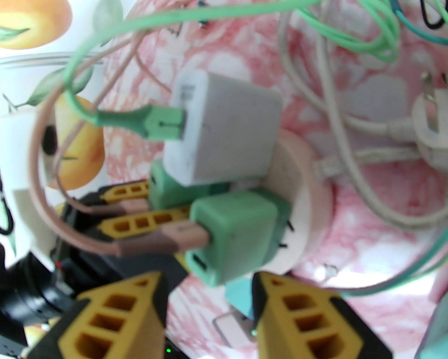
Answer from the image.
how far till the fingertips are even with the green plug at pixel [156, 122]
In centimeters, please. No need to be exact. 4cm.
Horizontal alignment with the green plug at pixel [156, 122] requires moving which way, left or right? Left.
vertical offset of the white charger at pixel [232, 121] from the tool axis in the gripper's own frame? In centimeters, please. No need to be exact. Up 6cm.
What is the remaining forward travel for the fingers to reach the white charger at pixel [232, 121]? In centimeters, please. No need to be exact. 4cm.
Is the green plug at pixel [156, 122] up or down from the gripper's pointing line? Up.
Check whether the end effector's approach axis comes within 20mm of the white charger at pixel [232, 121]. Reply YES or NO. NO.
